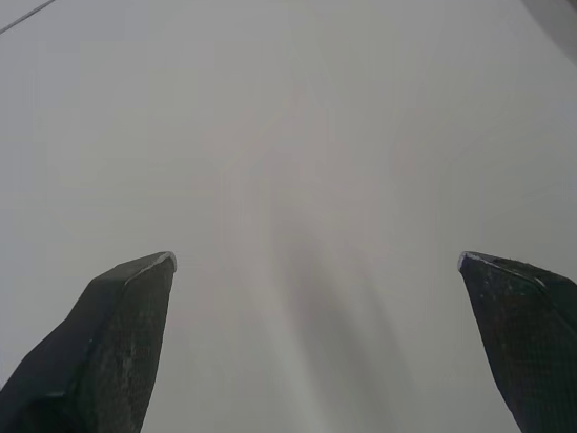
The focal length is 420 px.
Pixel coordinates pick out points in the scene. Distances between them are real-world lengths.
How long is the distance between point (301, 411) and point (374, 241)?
2.79 inches

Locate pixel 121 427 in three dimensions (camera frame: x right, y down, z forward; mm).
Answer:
(-27, 34, 65)

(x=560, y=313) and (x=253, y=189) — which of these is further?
(x=253, y=189)

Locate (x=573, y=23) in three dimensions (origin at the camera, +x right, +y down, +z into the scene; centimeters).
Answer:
(11.3, -7.7, 16.6)

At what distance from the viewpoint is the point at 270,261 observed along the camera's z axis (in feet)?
0.57

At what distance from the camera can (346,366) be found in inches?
6.05

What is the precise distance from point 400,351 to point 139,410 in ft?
0.34

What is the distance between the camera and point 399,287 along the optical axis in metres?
0.16

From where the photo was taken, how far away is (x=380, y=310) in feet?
0.51

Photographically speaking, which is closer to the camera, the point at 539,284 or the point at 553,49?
the point at 539,284

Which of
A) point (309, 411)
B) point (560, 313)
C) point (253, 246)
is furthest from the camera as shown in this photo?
point (253, 246)

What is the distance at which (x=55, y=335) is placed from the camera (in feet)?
0.20

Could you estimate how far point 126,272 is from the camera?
7.9cm

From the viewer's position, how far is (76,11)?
267 millimetres

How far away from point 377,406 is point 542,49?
0.15 metres

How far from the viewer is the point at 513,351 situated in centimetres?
7.9

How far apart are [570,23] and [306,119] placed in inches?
4.41

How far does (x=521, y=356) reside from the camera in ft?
0.25

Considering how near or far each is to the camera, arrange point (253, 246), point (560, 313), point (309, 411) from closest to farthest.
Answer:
point (560, 313) < point (309, 411) < point (253, 246)

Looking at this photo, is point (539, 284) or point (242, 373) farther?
point (242, 373)

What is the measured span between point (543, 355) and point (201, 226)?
145 millimetres

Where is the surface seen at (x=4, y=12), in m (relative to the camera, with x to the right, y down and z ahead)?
(-0.201, -0.145, 0.291)

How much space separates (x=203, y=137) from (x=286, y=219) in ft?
0.20
